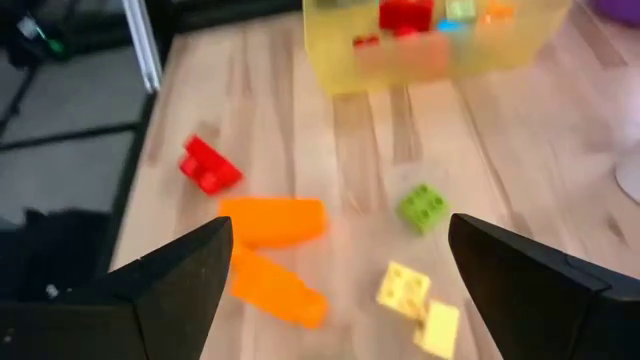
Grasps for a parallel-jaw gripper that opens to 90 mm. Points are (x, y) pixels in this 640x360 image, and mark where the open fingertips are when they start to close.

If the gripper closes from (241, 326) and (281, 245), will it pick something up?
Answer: Yes

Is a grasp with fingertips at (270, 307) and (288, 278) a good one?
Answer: No

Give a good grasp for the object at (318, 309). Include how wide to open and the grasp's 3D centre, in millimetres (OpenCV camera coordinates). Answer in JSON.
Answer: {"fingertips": [[262, 328], [295, 259]], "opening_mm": 54, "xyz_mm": [-29, 85, 242]}

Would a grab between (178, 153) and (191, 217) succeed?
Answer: No

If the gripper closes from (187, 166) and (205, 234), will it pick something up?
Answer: No

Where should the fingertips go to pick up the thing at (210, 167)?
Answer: [[190, 193], [229, 153]]

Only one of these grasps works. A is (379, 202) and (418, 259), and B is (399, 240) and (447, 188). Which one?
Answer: B

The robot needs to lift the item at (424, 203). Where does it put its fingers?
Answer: [[401, 233], [442, 192]]

